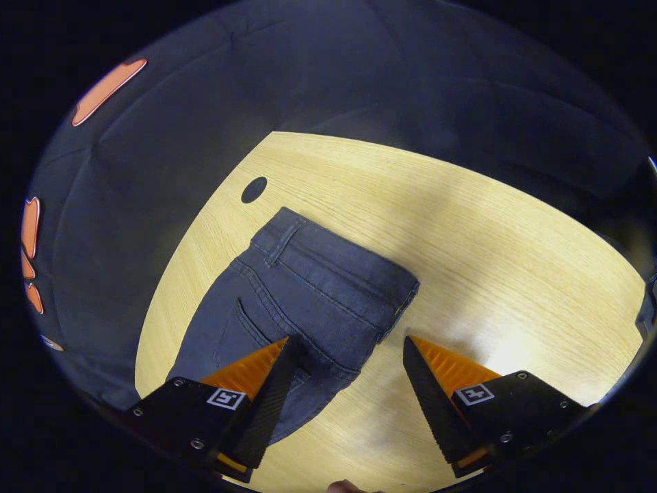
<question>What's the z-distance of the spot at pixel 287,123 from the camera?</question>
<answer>The range from the camera to the spot at pixel 287,123 is 40.5 centimeters.</answer>
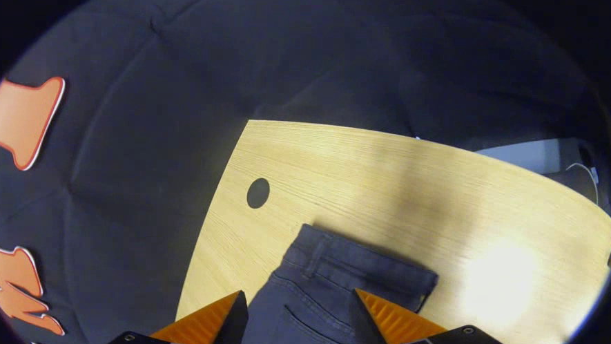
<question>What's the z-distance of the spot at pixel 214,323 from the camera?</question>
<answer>The range from the camera to the spot at pixel 214,323 is 8.2 centimeters.</answer>
